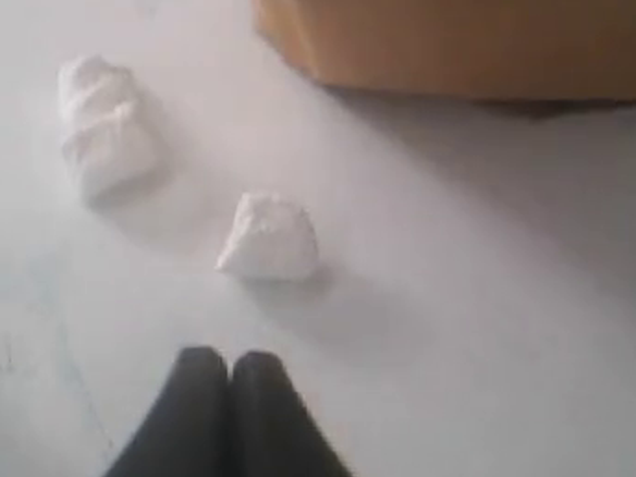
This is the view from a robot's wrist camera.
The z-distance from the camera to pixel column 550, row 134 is 28 centimetres.
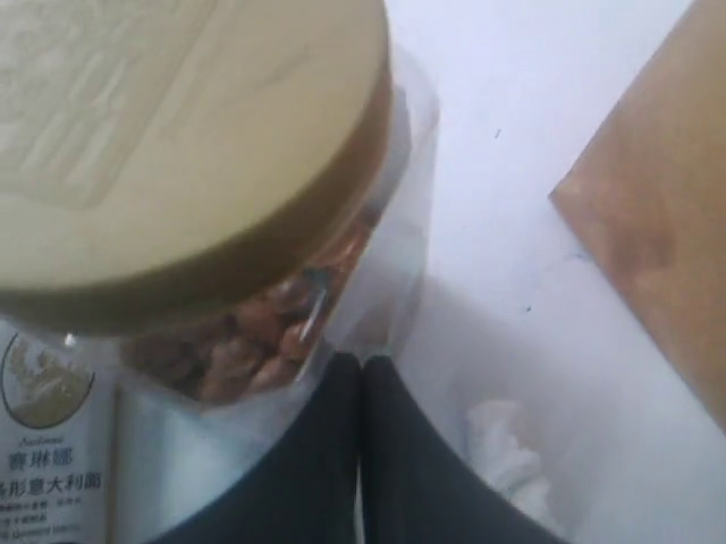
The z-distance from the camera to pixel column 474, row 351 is 22 centimetres.
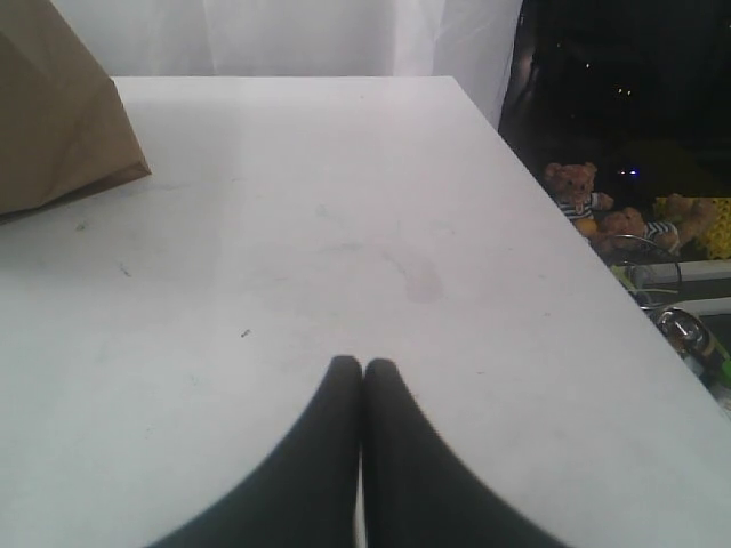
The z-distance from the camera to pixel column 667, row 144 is 117 centimetres.
